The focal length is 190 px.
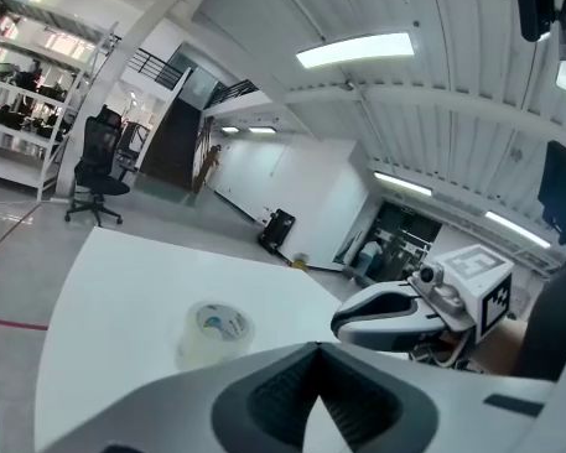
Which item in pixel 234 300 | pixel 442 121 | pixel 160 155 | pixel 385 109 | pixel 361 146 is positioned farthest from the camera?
pixel 160 155

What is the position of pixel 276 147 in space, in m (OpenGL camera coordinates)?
(-0.199, 2.024, -4.762)

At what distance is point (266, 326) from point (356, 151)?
148.72 inches

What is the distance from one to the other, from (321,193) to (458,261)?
3.559 meters

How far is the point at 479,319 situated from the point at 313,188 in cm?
374.7

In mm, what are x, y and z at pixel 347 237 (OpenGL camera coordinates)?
(1561, -240, -4363)

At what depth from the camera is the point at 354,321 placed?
0.140m

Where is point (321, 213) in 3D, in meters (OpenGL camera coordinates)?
(0.725, 0.258, -3.533)

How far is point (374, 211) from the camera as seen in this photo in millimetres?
4446

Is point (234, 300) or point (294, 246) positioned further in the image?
point (294, 246)

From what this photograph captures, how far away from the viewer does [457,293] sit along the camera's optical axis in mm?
125

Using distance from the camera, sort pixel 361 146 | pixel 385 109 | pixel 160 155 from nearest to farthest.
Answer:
pixel 385 109 < pixel 361 146 < pixel 160 155

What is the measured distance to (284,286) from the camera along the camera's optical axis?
665 millimetres

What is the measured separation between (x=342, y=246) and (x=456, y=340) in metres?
4.480

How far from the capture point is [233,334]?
11.25 inches

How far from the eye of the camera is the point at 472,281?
0.114 meters

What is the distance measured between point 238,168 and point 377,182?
3.912 meters

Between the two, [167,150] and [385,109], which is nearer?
[385,109]

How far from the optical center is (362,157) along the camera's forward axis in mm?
3573

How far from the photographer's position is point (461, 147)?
171.7 centimetres

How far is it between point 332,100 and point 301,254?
276.2 centimetres

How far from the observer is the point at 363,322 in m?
0.135

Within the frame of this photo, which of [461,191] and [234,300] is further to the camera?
[461,191]
